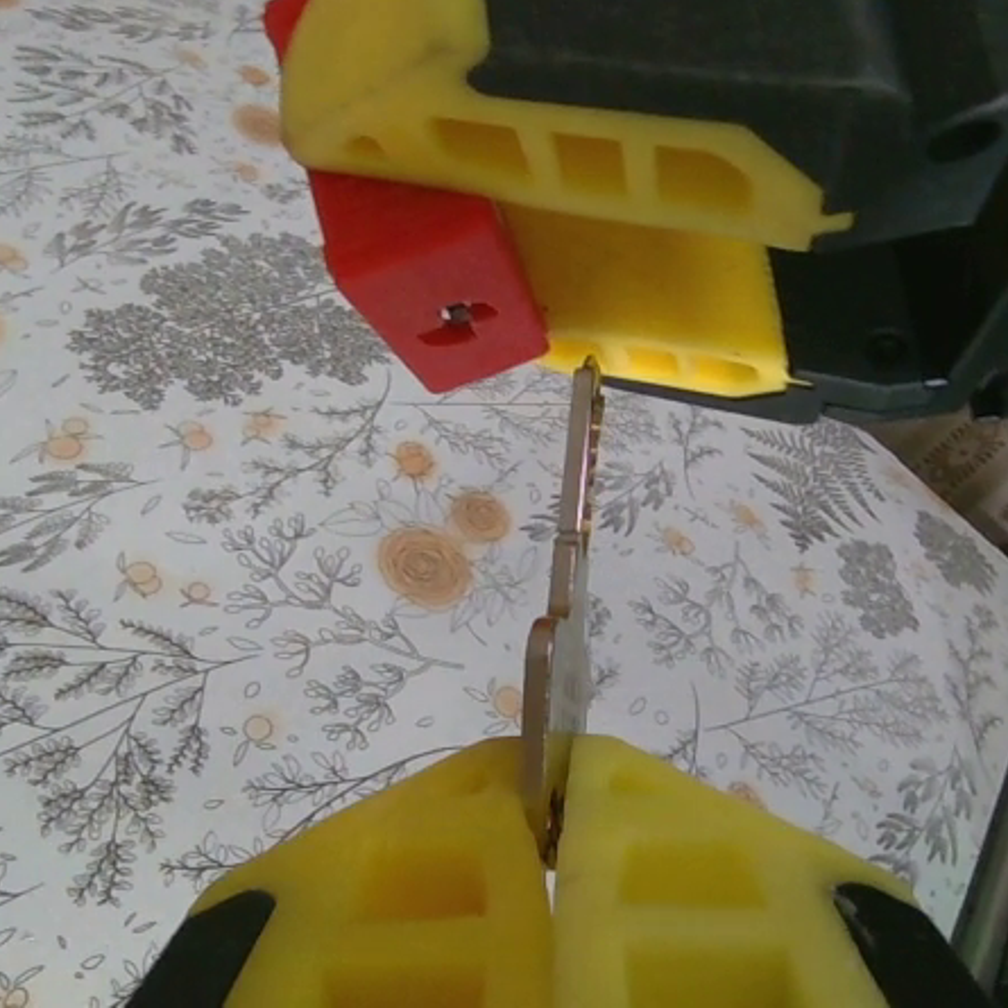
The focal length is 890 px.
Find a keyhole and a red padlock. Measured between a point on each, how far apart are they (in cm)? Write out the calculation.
Keyhole: pixel (460, 322), depth ≈ 12.0 cm
Red padlock: pixel (424, 286), depth ≈ 10.7 cm
Offset in the image plane ≈ 0.4 cm
Depth offset = 12.0 - 10.7 = 1.3 cm
Distance = √(offset in the image plane² + depth offset²) = √(0.4² + 1.3²) = 1.4 cm
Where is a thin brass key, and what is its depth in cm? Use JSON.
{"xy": [571, 558], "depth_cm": 8.8}
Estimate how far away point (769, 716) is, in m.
0.39
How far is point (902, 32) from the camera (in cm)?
7.4
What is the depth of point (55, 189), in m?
0.41
